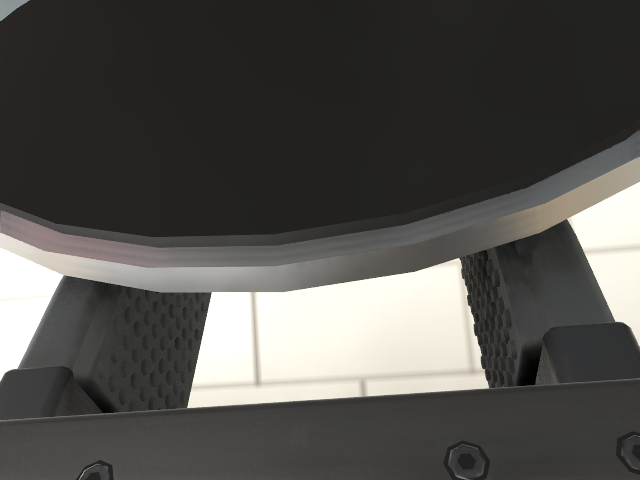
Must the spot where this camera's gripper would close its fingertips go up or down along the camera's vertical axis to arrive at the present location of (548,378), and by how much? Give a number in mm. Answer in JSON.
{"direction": "down", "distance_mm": 24}

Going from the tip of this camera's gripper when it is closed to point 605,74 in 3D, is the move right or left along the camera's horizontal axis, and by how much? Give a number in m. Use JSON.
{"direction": "right", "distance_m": 0.047}

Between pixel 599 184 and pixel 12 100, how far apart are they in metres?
0.118

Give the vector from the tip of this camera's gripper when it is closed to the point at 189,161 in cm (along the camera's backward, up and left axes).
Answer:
(3.9, 0.8, 2.2)

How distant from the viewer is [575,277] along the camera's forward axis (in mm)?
82

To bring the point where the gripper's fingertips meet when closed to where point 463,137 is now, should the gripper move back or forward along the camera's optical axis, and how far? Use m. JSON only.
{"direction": "back", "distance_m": 0.047}

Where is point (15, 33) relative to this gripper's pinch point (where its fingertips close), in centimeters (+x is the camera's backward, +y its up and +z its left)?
(-2.0, 5.2, 8.5)

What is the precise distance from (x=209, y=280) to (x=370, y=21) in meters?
0.073

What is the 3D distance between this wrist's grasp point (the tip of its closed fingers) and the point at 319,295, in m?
0.268

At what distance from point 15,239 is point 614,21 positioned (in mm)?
113

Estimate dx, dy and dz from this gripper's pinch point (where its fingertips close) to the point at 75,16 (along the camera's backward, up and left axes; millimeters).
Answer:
(-22, 58, 69)

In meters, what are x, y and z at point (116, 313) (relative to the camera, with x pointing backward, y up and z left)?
(-0.096, -0.013, 0.036)

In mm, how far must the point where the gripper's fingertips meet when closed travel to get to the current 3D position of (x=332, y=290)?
266

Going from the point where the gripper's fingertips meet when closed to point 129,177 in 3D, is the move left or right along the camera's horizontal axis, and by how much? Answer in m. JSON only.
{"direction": "left", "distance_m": 0.032}

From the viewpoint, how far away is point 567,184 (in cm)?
7.7

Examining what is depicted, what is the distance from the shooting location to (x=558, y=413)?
61mm

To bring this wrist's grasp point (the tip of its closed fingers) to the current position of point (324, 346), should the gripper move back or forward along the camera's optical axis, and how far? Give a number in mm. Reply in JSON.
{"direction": "forward", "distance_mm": 259}

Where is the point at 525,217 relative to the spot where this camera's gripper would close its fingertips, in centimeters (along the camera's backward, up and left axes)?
(5.6, -0.2, -2.8)

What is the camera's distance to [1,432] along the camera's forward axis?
0.236 ft

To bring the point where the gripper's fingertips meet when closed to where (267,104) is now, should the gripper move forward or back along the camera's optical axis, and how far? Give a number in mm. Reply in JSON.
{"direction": "back", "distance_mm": 30}
